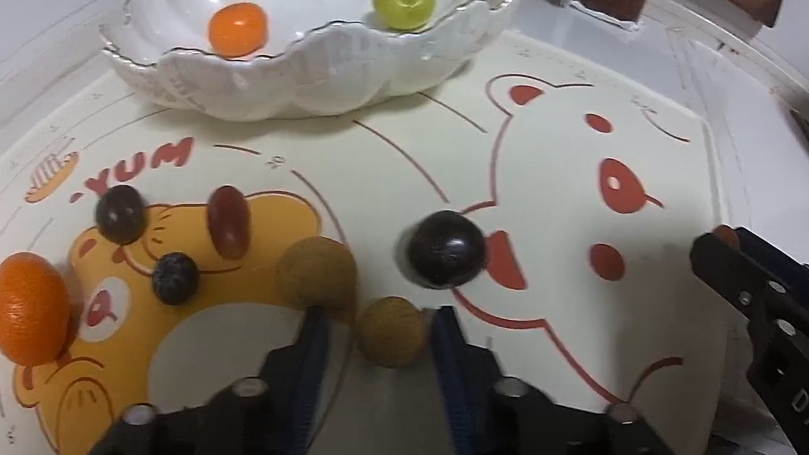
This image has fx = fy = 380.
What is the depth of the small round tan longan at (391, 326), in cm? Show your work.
Physical size ≈ 2.2 cm
Endpoints: (389, 368), (393, 296)
Size in pixels = √((393 - 389)² + (368 - 296)²) = 72 px
Distance from the camera = focal length · physical size / size in pixels = 380 · 2.2 / 72 = 11.6 cm
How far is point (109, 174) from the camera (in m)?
0.19
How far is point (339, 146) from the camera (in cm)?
19.3
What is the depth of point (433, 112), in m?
0.21
